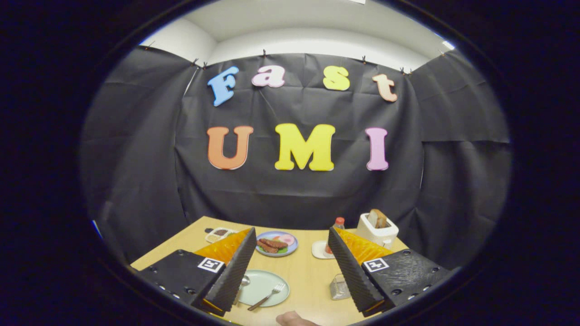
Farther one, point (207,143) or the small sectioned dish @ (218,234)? point (207,143)
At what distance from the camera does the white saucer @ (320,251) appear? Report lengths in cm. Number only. 51.9
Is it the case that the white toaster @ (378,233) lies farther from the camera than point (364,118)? no
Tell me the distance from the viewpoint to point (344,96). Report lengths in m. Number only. 0.783
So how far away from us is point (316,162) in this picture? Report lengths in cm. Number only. 82.1
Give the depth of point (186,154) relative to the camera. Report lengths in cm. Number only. 80.5
